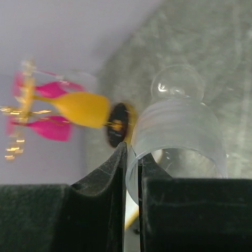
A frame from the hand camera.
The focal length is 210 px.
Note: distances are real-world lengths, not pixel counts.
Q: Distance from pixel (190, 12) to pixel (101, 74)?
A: They're about 450 mm apart.
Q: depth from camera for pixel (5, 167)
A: The camera is 752 mm from pixel (5, 167).
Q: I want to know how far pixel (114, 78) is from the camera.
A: Close to 769 mm.
